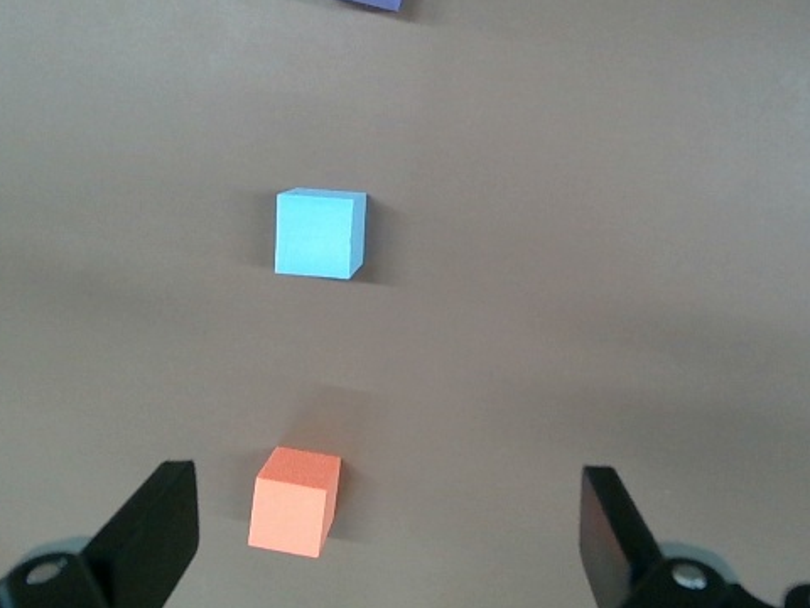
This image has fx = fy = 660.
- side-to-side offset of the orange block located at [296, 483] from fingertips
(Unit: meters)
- left: 0.103 meters
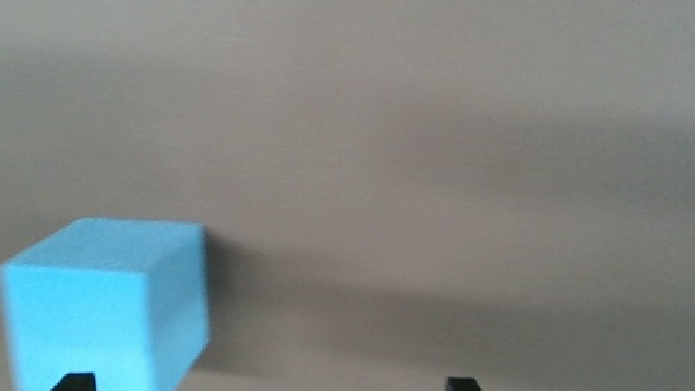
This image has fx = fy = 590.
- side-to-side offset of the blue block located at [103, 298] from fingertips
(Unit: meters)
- left: 0.067 meters
